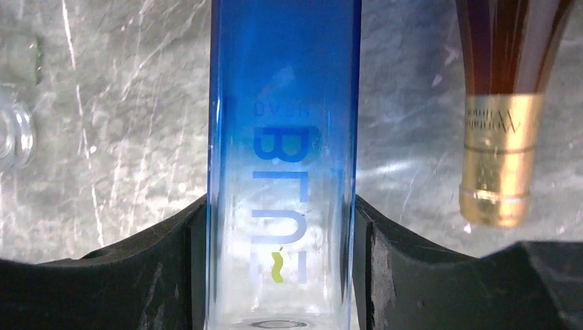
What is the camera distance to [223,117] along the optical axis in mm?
115

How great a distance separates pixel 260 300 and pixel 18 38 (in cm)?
37.2

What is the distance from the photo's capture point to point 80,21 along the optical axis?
0.27 meters

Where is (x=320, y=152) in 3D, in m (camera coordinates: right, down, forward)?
(0.009, -0.004, 0.116)

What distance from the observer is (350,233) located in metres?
0.12

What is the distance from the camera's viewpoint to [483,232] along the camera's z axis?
0.603 ft

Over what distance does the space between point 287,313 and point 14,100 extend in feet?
1.29

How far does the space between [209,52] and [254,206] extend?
0.528ft

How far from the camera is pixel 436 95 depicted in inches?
7.07

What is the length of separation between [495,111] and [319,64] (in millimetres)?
80

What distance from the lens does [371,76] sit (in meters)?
0.19

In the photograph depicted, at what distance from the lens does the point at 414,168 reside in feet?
0.63

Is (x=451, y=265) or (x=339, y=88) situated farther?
(x=339, y=88)

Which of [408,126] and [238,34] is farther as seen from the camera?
[408,126]

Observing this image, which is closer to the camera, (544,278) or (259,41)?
(544,278)

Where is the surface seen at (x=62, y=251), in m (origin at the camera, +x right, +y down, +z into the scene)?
(-0.272, 0.102, 0.343)

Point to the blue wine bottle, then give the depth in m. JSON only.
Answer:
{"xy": [282, 103], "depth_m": 0.116}

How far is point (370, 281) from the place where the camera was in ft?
0.34
